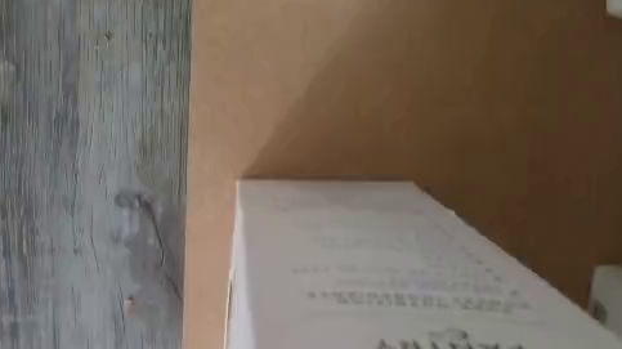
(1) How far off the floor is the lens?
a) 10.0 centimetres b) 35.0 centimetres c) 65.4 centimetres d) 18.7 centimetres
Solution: b
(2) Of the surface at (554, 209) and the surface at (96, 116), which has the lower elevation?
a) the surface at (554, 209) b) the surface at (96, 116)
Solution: b
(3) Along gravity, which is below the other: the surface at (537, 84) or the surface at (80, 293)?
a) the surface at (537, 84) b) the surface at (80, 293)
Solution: b
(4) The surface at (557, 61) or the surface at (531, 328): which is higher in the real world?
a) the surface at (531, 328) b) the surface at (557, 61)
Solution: a
